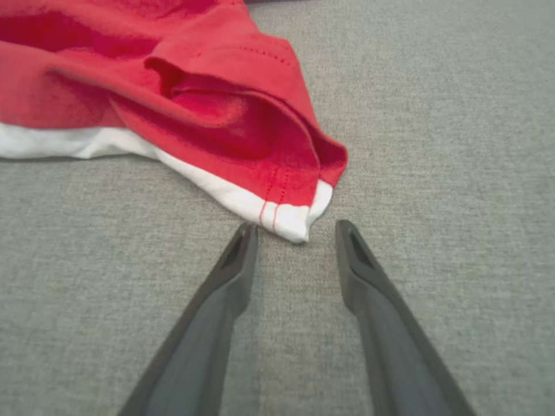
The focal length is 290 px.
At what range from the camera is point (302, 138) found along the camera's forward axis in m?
0.106

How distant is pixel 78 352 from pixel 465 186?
150 mm

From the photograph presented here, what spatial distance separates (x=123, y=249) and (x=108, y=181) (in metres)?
0.036

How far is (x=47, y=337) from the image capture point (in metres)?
0.096

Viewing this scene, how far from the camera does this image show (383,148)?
0.123 meters

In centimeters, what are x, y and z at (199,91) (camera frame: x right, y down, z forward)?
(-3.0, -4.5, 11.1)

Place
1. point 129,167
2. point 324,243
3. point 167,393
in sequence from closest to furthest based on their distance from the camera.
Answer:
point 167,393 → point 324,243 → point 129,167

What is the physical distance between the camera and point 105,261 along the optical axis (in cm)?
10.7

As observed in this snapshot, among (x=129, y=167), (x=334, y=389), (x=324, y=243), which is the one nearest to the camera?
(x=334, y=389)

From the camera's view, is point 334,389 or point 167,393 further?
point 334,389

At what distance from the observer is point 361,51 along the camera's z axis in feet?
0.549

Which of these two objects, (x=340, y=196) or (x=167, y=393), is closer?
(x=167, y=393)

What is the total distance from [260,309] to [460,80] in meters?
0.152

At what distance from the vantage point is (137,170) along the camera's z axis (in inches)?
5.03

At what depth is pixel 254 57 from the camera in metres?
0.105

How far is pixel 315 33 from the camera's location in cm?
18.5

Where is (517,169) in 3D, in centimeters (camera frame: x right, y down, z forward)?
(9.9, -1.6, 11.3)

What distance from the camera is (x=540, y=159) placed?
0.115 meters

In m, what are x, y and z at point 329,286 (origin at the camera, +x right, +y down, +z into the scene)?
(0.017, 0.026, 0.095)

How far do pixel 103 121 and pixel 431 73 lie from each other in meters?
0.166

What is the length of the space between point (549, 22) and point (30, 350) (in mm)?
335

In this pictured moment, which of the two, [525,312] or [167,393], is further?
[525,312]
